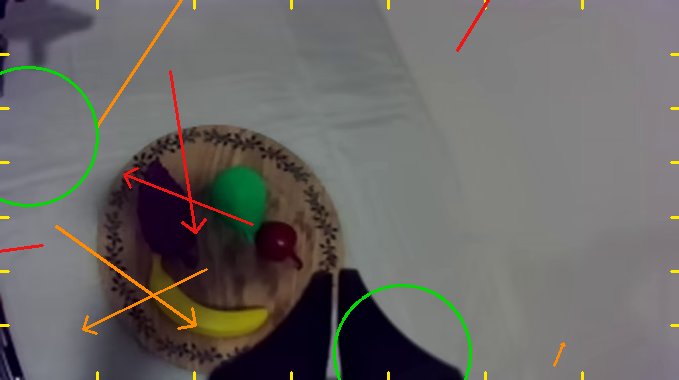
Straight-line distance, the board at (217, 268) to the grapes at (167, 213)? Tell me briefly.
Just about 3.7 inches.
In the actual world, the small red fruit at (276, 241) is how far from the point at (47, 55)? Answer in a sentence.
I get 16.3 inches.
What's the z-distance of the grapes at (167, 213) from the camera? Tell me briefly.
About 15.1 inches from the camera.
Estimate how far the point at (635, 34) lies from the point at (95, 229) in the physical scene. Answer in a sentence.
That's roughly 28.7 inches.
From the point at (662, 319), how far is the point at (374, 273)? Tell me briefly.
Estimated: 16.9 inches.
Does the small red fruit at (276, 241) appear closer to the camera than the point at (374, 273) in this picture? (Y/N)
Y
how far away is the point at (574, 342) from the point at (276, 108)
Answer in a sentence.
I'd say 23.3 inches.
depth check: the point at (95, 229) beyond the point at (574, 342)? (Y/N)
N
